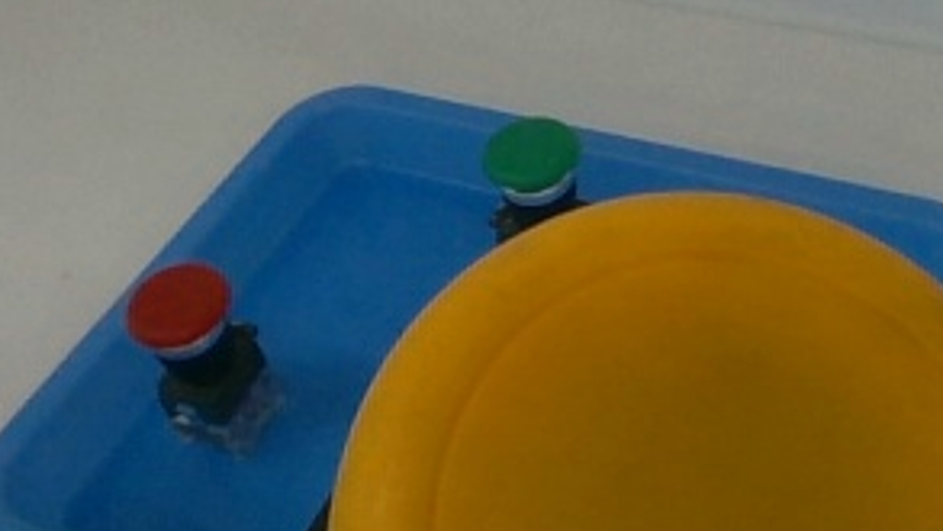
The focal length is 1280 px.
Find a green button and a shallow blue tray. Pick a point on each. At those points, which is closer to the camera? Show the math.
Green button: pixel (535, 152), depth ≈ 48.2 cm
Shallow blue tray: pixel (355, 207), depth ≈ 59.5 cm
Depths: 48.2 < 59.5
Answer: green button
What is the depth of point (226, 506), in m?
0.477
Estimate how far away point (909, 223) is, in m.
0.488
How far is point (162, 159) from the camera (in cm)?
65.3
